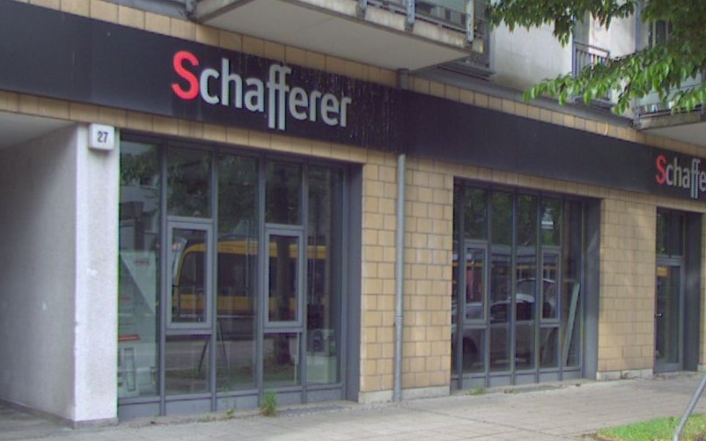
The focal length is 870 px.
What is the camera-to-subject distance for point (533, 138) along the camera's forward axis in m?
13.1

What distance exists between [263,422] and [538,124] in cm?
645

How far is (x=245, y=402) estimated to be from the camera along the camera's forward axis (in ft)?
33.7

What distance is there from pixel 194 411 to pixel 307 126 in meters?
3.44

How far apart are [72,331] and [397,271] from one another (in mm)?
4322

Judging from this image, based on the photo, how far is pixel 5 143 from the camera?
10.3 m

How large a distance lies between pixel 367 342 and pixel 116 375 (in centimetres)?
312

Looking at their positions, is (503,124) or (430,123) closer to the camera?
(430,123)

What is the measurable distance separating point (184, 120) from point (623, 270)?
8.58 m

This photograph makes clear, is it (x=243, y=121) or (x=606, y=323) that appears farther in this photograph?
(x=606, y=323)

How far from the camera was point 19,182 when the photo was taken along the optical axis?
10056 millimetres

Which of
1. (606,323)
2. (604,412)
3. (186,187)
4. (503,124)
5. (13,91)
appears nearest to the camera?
(13,91)

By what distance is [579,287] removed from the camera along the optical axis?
48.6 ft

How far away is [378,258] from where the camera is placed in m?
11.2

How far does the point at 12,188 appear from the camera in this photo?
10.2 metres

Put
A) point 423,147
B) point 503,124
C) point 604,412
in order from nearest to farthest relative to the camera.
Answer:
point 604,412 → point 423,147 → point 503,124

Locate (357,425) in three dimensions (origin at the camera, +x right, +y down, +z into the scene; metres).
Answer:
(0.06, 2.09, 9.10)

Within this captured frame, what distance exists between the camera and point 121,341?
1058cm

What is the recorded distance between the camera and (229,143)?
10221 mm

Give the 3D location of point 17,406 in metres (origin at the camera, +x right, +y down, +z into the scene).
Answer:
(-3.83, 2.04, 9.84)

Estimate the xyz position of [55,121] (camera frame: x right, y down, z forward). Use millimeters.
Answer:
(-2980, -951, 8921)

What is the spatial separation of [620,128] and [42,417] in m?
10.3
